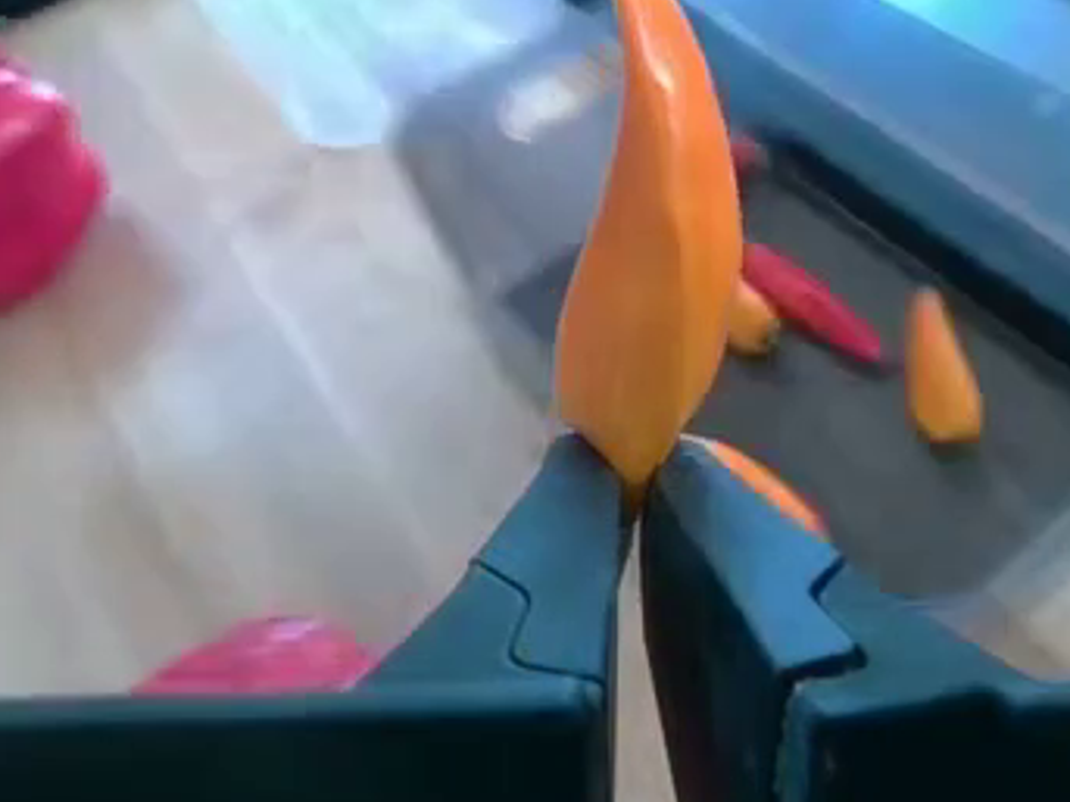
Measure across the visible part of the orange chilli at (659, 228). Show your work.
Actual size ≈ 1.4 cm
Opposite edges: (597, 220), (739, 239)
Apparent size = √((739 - 597)² + (239 - 220)²) = 143 px
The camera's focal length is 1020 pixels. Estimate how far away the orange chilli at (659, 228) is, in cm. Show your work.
Depth = focal length · actual size / apparent size = 1020 · 1.4 / 143 = 10.0 cm
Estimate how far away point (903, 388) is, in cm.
29.5
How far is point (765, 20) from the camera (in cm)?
32.6
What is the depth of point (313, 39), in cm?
42.7
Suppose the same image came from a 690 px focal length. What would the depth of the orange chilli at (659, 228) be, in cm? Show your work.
Depth = focal length · actual size / apparent size = 690 · 1.4 / 143 = 6.8 cm
